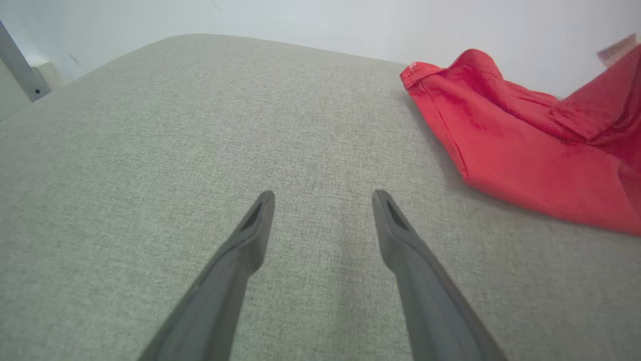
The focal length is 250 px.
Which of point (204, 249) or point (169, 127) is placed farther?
point (169, 127)

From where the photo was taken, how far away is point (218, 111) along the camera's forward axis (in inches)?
8.90

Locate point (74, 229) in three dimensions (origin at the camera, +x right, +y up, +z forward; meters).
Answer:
(-0.158, -0.024, 0.148)

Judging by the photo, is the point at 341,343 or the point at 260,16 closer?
the point at 341,343

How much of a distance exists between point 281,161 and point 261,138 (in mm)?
32

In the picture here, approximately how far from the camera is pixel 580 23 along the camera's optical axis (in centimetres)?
47.0

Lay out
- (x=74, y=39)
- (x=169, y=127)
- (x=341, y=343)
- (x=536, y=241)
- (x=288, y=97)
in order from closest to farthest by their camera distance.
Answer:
(x=341, y=343), (x=536, y=241), (x=169, y=127), (x=288, y=97), (x=74, y=39)

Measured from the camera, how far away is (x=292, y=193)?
0.176 meters

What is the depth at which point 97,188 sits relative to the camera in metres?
0.166

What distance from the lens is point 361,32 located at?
1.788 feet

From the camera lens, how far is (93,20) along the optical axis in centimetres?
58.9

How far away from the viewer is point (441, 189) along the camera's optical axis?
0.624 ft

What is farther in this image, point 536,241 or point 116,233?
point 536,241

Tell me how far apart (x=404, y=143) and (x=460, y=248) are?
10.2cm

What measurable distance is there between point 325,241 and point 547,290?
149mm

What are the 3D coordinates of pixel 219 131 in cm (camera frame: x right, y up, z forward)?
(-8.7, 5.1, 20.8)

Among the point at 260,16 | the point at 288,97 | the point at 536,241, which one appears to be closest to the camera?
the point at 536,241

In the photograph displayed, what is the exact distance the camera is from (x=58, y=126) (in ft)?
0.672

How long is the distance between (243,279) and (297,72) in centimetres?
27.8

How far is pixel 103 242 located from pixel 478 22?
709mm

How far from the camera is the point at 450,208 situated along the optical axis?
0.593ft

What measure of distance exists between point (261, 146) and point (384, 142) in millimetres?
107

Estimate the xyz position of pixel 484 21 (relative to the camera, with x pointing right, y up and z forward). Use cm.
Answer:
(34.9, 36.3, 49.9)
